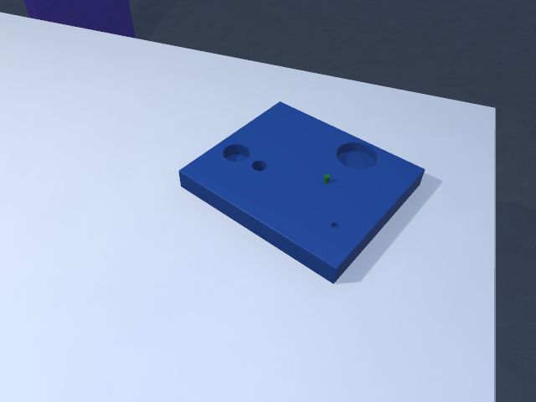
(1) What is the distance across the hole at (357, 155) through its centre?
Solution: 0.048 m
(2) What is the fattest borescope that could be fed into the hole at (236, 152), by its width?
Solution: 0.032 m
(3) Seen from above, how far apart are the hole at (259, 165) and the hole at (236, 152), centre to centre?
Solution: 0.034 m
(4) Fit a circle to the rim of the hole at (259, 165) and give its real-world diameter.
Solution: 0.017 m
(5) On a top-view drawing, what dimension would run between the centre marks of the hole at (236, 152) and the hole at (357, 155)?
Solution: 0.138 m
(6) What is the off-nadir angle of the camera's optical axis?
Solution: 45°
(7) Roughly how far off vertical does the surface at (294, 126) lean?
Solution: 90°
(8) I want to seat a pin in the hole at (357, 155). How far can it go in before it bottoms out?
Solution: 0.013 m
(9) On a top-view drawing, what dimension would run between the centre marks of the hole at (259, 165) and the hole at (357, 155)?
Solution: 0.113 m
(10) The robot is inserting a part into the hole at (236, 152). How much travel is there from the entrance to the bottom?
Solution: 0.015 m
